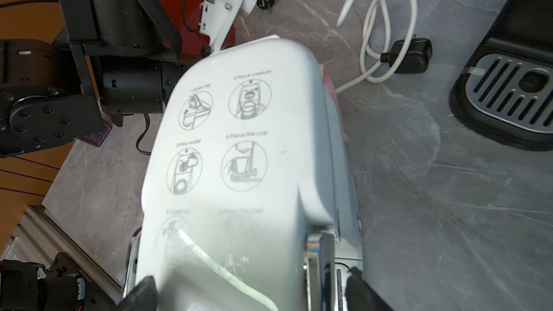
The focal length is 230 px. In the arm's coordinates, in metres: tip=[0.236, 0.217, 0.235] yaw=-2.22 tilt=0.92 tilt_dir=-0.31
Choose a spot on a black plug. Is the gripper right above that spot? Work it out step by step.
Black plug: at (414, 63)
Spot straight below the gripper: (254, 289)
Offset right in the picture ≈ 0.139 m
Offset up in the picture ≈ 0.237 m
Picture right, in the arm's axes = (cos(yaw), sin(yaw)) = (cos(-2.22), sin(-2.22)) = (-0.605, -0.797)
Picture up, in the arm's axes = (-sin(yaw), cos(yaw)) = (0.797, -0.605)
Move = offset right * picture right + offset up * picture up = 0.139 * (-0.605, -0.797) + 0.237 * (0.797, -0.605) = (0.105, -0.254) m
Goal = tip + move = (0.236, 0.217) + (0.105, -0.254) = (0.341, -0.037) m
Length of the move = sqrt(0.105^2 + (-0.254)^2) = 0.275 m
Lined up (within 0.02 m)? 0.275 >= 0.02, so no
